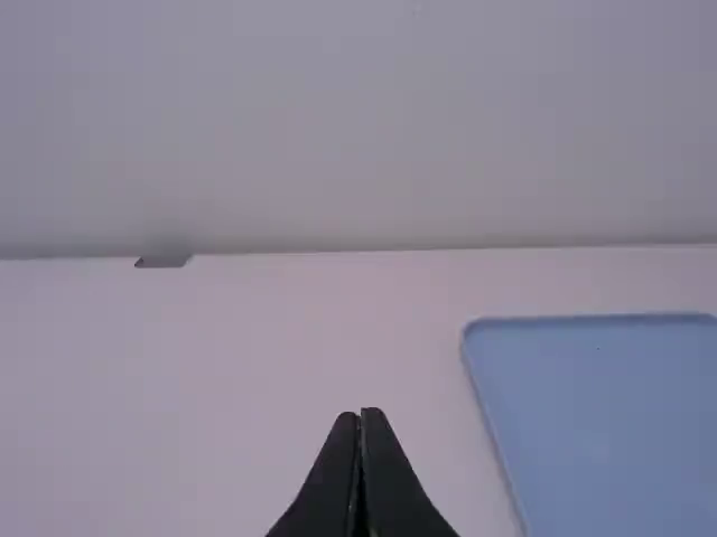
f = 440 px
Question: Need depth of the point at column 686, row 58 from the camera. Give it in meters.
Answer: 0.497

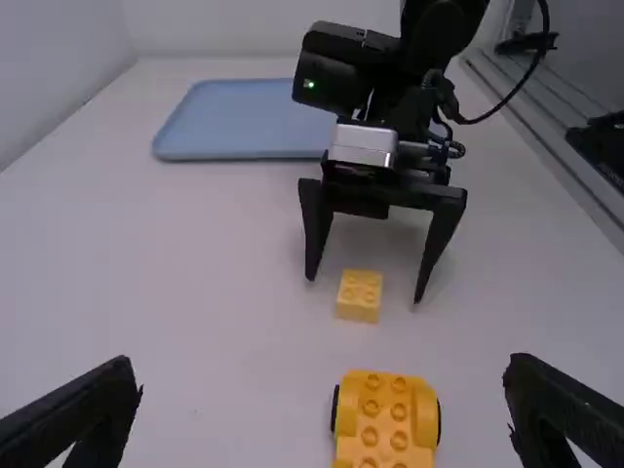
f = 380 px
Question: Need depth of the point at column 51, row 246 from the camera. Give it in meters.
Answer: 0.362

